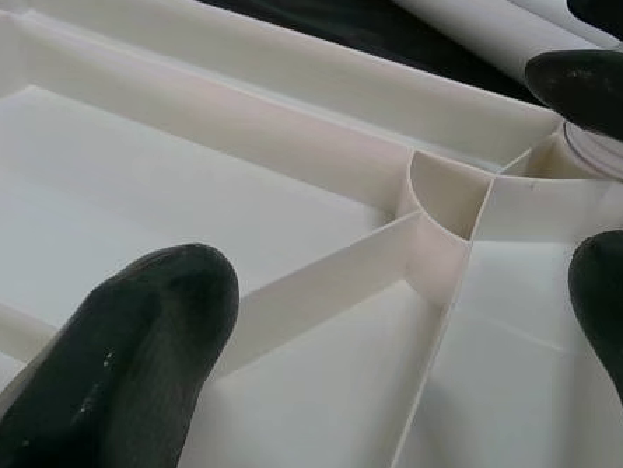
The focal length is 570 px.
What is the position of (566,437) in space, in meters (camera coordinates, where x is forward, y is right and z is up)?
(0.151, 0.069, -0.056)

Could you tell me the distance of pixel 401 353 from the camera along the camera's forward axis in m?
0.177

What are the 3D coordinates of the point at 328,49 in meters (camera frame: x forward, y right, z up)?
(0.236, 0.007, 0.077)

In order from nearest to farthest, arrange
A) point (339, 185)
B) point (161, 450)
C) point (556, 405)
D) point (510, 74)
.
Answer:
point (161, 450), point (556, 405), point (339, 185), point (510, 74)

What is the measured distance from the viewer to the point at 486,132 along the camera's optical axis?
23.3 centimetres

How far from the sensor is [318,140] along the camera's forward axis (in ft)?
0.726

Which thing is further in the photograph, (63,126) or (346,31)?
(346,31)

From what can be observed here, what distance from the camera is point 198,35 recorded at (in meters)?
0.253

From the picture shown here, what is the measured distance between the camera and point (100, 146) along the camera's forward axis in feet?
0.775

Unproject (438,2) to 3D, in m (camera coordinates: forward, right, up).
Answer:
(0.316, 0.072, 0.132)

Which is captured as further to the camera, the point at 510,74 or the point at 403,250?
the point at 510,74

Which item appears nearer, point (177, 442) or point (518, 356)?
point (177, 442)

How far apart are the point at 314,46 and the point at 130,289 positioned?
18.4 cm

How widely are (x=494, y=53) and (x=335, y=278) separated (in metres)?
0.185

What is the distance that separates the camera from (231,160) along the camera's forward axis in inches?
9.30

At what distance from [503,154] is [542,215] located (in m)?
0.044

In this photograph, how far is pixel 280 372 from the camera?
169mm

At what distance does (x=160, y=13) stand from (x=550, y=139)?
0.580 ft

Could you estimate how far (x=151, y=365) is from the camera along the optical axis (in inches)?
2.81

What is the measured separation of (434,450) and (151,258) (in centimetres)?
9.7

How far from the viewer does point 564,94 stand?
0.192m

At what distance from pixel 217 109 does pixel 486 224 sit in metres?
0.116

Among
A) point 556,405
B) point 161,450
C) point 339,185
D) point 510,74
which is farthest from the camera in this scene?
point 510,74
